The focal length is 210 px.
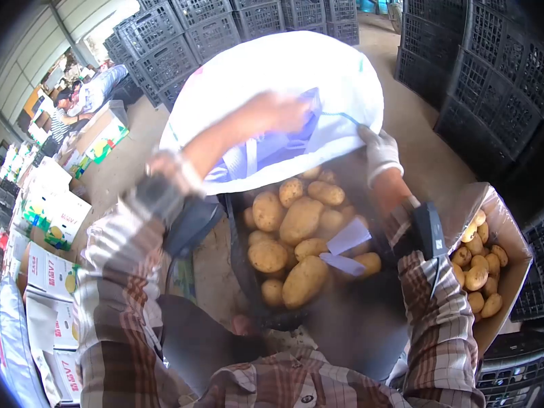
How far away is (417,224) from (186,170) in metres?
0.279

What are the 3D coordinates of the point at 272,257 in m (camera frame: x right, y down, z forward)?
(0.000, 0.126, 0.477)

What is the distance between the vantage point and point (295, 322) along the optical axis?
42.1 centimetres

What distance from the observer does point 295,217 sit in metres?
0.530

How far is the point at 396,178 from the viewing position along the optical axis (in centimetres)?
27.0

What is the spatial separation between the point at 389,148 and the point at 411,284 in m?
0.210

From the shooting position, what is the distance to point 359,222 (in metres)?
0.464

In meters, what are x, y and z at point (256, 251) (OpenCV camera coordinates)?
(-0.039, 0.115, 0.500)

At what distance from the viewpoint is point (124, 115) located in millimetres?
1369

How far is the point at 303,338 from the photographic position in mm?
622

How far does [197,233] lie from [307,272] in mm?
307

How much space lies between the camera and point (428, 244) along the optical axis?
19.7 centimetres

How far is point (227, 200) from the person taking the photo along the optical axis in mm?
576

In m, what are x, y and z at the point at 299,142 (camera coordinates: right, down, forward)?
(0.066, -0.148, 0.489)

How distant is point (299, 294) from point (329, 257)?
0.354 feet

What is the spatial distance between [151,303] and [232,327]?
575mm

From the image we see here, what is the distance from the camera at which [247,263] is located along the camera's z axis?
491 mm

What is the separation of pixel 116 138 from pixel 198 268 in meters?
1.525
